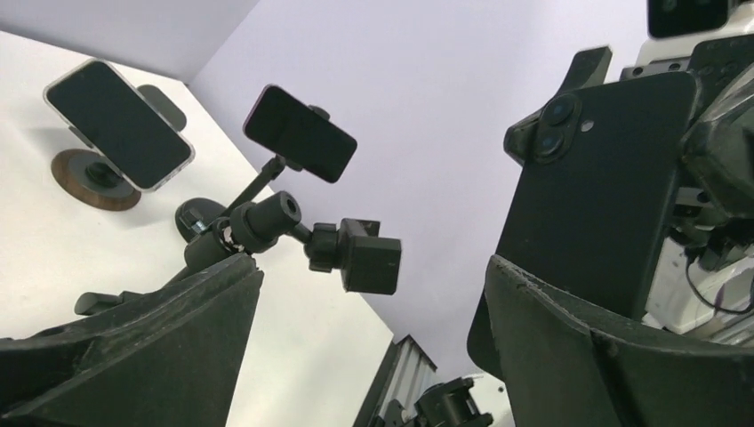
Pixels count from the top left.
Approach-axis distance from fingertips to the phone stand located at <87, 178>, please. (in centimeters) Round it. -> Roughly 22 centimeters
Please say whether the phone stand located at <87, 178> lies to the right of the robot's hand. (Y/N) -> N
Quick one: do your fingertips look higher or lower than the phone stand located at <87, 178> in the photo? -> Lower
